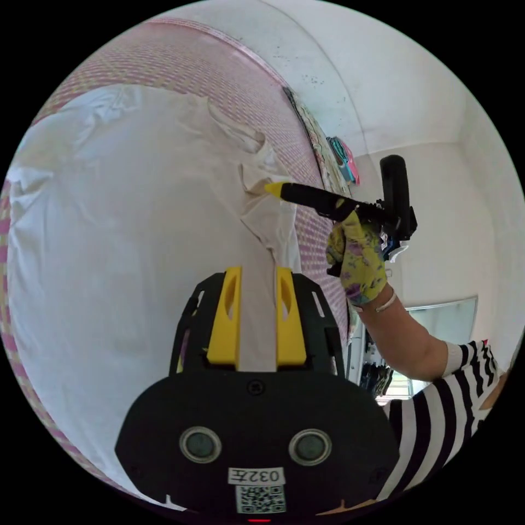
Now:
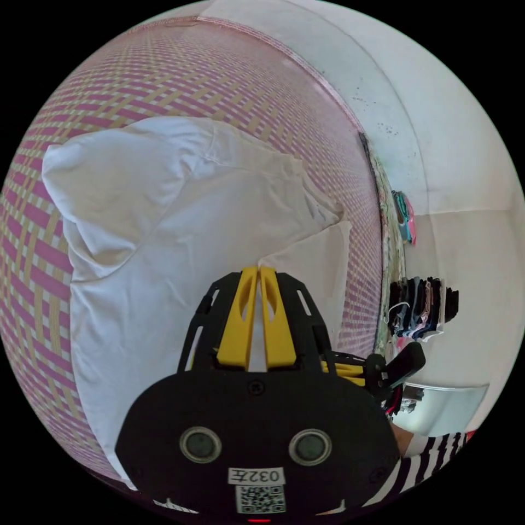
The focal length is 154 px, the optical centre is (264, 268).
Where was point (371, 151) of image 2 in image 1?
[297, 102]
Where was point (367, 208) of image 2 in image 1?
[297, 146]
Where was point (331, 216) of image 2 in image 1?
[251, 140]
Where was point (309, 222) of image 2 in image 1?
[224, 141]
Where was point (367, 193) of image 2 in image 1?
[296, 134]
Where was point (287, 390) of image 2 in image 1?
on the gripper
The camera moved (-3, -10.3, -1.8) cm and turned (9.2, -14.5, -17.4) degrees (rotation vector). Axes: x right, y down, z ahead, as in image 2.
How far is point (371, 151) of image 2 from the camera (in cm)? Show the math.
Match in image 1: (297, 102)
Lens distortion: too large to triangulate
Depth ≈ 87.1 cm
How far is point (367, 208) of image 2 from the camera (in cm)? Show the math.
Match in image 1: (297, 146)
Lens distortion: too large to triangulate
Depth ≈ 58.9 cm
